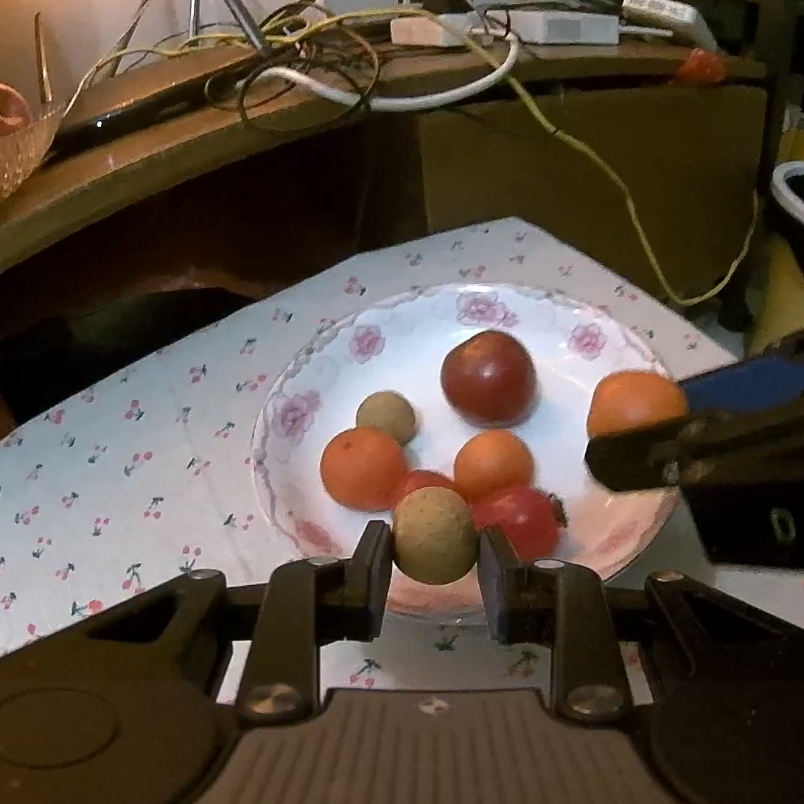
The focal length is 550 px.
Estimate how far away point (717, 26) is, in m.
0.51
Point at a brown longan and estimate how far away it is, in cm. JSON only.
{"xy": [434, 535], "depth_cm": 14.6}
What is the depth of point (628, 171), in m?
0.43
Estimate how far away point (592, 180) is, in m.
0.42
